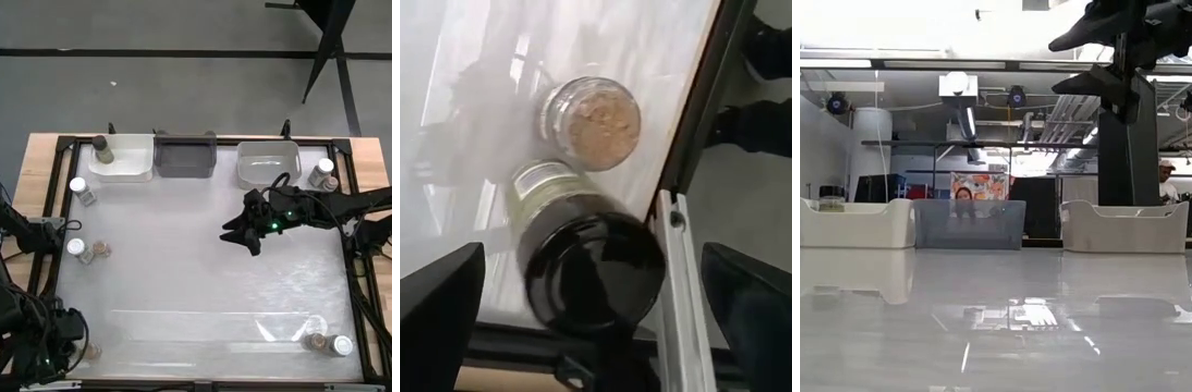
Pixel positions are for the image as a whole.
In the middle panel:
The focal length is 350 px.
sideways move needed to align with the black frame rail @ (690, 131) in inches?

2.6 inches to the right

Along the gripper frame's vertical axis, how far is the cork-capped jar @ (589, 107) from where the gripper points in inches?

1.6 inches up

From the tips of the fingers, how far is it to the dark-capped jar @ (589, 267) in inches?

0.3 inches

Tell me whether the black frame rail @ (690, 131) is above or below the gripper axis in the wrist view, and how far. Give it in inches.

0.8 inches up

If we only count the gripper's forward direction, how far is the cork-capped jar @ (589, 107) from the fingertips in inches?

1.8 inches

